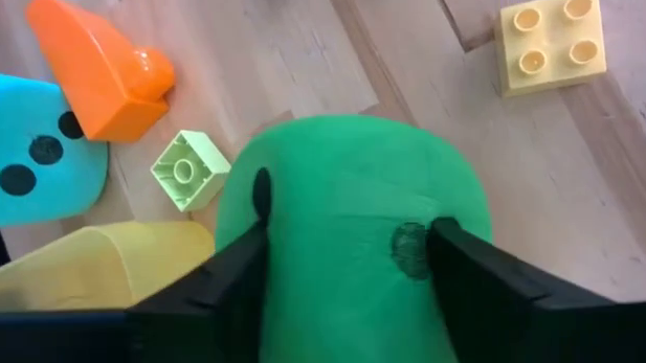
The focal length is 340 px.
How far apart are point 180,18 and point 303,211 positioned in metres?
0.117

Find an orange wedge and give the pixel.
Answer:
(99,72)

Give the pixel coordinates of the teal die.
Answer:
(37, 161)

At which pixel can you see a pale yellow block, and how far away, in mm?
[551,42], 111 mm

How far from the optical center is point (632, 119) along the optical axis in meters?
0.113

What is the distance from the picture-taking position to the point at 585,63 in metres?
0.110

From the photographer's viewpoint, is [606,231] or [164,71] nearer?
[606,231]

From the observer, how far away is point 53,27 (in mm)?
166

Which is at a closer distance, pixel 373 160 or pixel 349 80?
pixel 373 160

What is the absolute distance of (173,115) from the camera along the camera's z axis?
160 mm

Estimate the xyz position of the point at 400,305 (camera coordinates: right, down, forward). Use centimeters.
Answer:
(2.0, 3.2, 8.9)

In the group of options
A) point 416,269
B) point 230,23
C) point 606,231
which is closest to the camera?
point 416,269

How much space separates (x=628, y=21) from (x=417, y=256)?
0.340 ft

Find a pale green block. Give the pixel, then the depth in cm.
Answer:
[186, 169], 16.3 cm

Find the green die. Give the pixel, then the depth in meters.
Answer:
(350,246), 0.087 meters

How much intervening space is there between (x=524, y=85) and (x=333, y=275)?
0.091 meters

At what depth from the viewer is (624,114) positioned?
0.370 ft

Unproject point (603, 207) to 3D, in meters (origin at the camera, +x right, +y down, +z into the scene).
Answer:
(0.099, 0.009, 0.119)

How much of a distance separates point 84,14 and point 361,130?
15.9 cm

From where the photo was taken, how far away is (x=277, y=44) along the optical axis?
0.141 meters

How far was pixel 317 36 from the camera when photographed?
0.136m

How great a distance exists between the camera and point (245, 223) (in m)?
0.100
